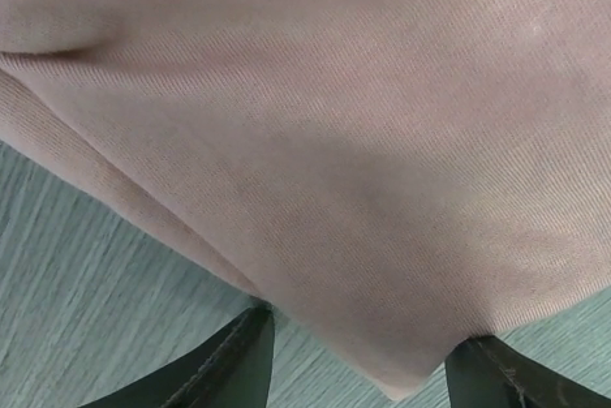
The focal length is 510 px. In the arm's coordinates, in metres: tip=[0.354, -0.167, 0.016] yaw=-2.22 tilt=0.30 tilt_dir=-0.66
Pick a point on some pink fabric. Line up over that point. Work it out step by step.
Pink fabric: pixel (417, 142)
Where the gripper would land: (357, 319)
Gap right in the picture ≈ 0.012 m
Gap up in the picture ≈ 0.058 m
Picture right, in the arm's axes = (cos(yaw), sin(yaw)) = (cos(-2.22), sin(-2.22)) = (-0.605, -0.797)
Picture up, in the arm's axes = (-sin(yaw), cos(yaw)) = (0.797, -0.605)
Move = gap right × picture right + gap up × picture up = 0.012 × (-0.605, -0.797) + 0.058 × (0.797, -0.605) = (0.039, -0.045) m
Target = tip + move = (0.354, -0.167) + (0.039, -0.045) = (0.393, -0.212) m
Distance to move = √(0.039² + (-0.045)²) = 0.060 m
Lined up before moving (within 0.02 m)? 0.060 ≥ 0.02, so no
